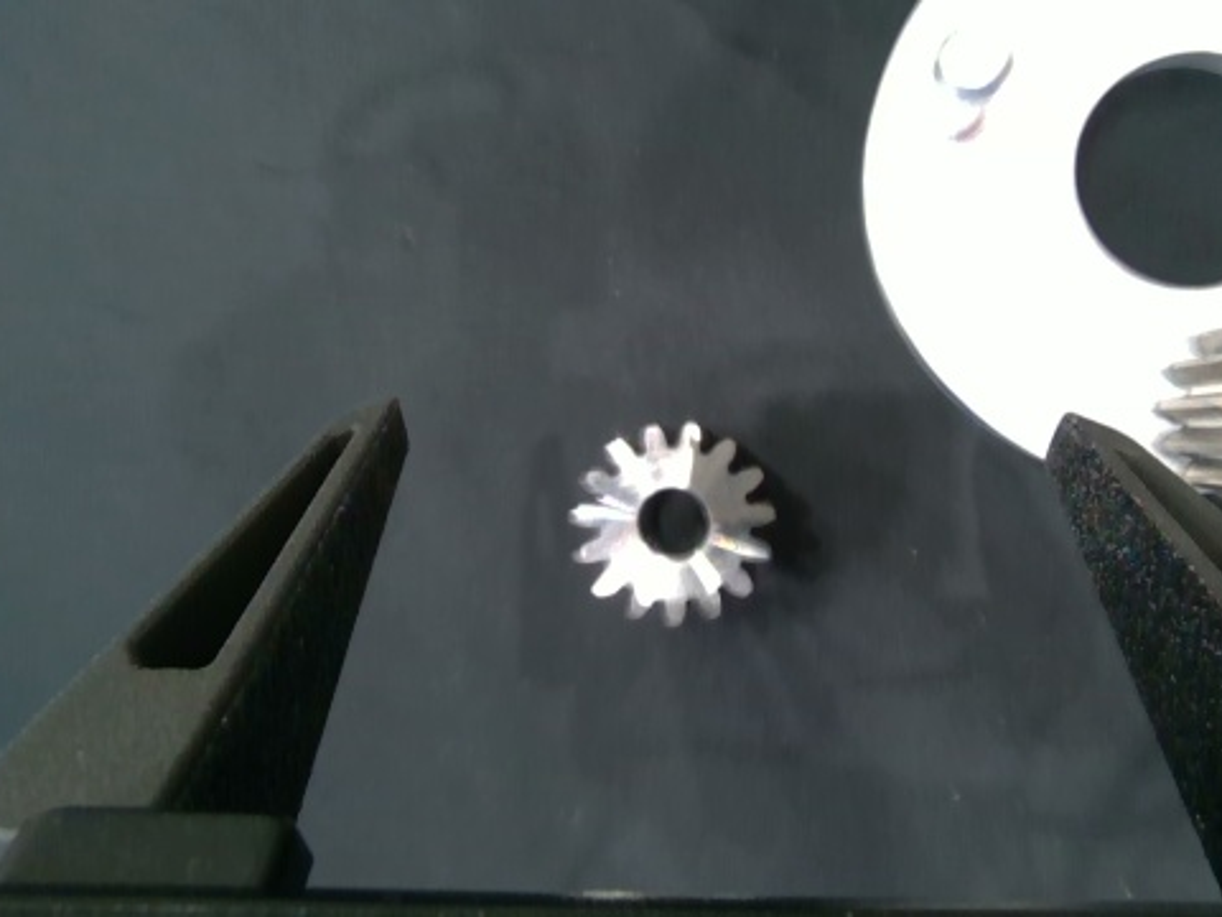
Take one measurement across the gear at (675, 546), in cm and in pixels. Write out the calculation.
Physical span ≈ 3.8 cm
Opposite edges: (660, 430), (685, 612)
Span in the image = √((685 − 660)² + (612 − 430)²) = 184 px
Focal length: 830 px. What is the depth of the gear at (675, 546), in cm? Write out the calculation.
Depth = focal length × physical span / span in the image = 830 × 3.8 / 184 = 17.1 cm
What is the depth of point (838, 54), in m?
0.189
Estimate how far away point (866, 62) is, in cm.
18.8
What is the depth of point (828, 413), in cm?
19.2
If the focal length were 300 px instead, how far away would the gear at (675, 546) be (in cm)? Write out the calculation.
Depth = focal length × physical span / span in the image = 300 × 3.8 / 184 = 6.2 cm
